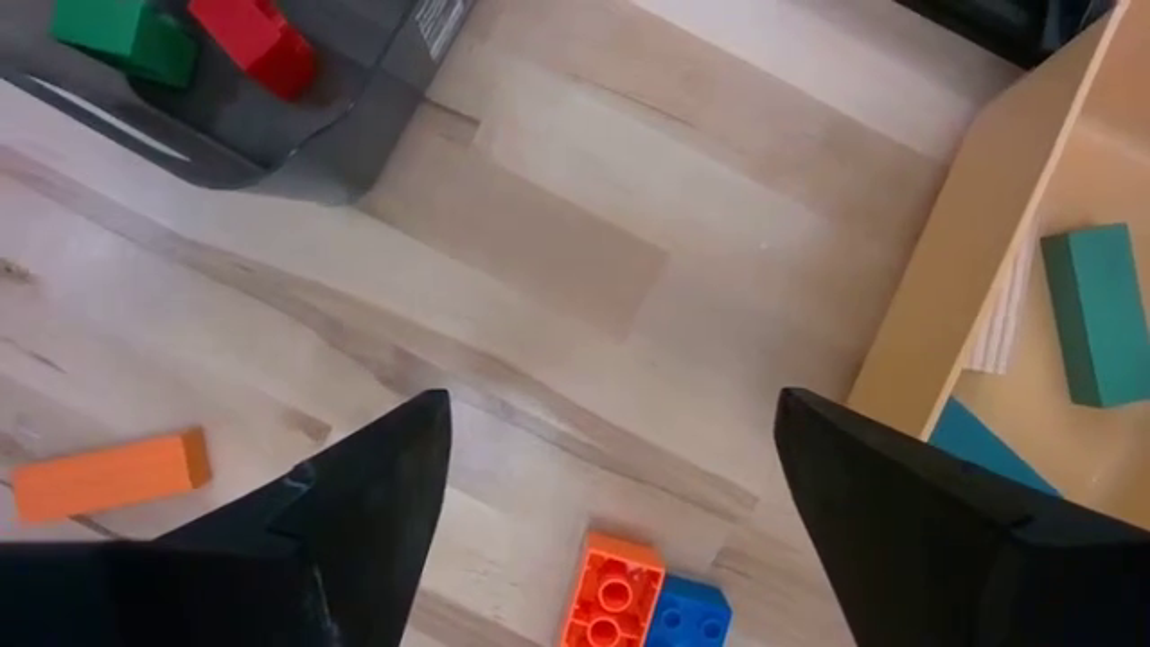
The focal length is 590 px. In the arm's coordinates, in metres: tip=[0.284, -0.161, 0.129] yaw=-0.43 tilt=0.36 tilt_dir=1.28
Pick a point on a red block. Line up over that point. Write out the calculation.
Red block: at (261, 42)
Going straight down, the gripper lands at: (615, 365)
Gap right in the picture ≈ -0.131 m
Gap up in the picture ≈ 0.120 m
Picture right, in the arm's axes = (cos(yaw), sin(yaw)) = (cos(-0.43), sin(-0.43)) = (0.909, -0.417)
Picture up, in the arm's axes = (-sin(yaw), cos(yaw)) = (0.417, 0.909)
Move = gap right × picture right + gap up × picture up = -0.131 × (0.909, -0.417) + 0.120 × (0.417, 0.909) = (-0.069, 0.164) m
Target = tip + move = (0.284, -0.161) + (-0.069, 0.164) = (0.215, 0.003) m
Distance to move = √((-0.069)² + 0.164²) = 0.178 m
Lined up before moving (within 0.02 m)? 0.178 ≥ 0.02, so no
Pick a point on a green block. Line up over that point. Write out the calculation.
Green block: at (1088, 254)
Going straight down, the gripper lands at: (615, 365)
Gap right in the picture ≈ 0.189 m
Gap up in the picture ≈ 0.047 m
Picture right, in the arm's axes = (cos(yaw), sin(yaw)) = (cos(-0.43), sin(-0.43)) = (0.909, -0.417)
Picture up, in the arm's axes = (-sin(yaw), cos(yaw)) = (0.417, 0.909)
Move = gap right × picture right + gap up × picture up = 0.189 × (0.909, -0.417) + 0.047 × (0.417, 0.909) = (0.191, -0.036) m
Target = tip + move = (0.284, -0.161) + (0.191, -0.036) = (0.475, -0.197) m
Distance to move = √(0.191² + (-0.036)²) = 0.194 m
Lined up before moving (within 0.02 m)? 0.194 ≥ 0.02, so no
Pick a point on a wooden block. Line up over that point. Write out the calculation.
Wooden block: at (105, 478)
Going straight down, the gripper lands at: (615, 365)
Gap right in the picture ≈ -0.210 m
Gap up in the picture ≈ -0.048 m
Picture right, in the arm's axes = (cos(yaw), sin(yaw)) = (cos(-0.43), sin(-0.43)) = (0.909, -0.417)
Picture up, in the arm's axes = (-sin(yaw), cos(yaw)) = (0.417, 0.909)
Move = gap right × picture right + gap up × picture up = -0.210 × (0.909, -0.417) + (-0.048) × (0.417, 0.909) = (-0.211, 0.044) m
Target = tip + move = (0.284, -0.161) + (-0.211, 0.044) = (0.073, -0.117) m
Distance to move = √((-0.211)² + 0.044²) = 0.216 m
Lined up before moving (within 0.02 m)? 0.216 ≥ 0.02, so no
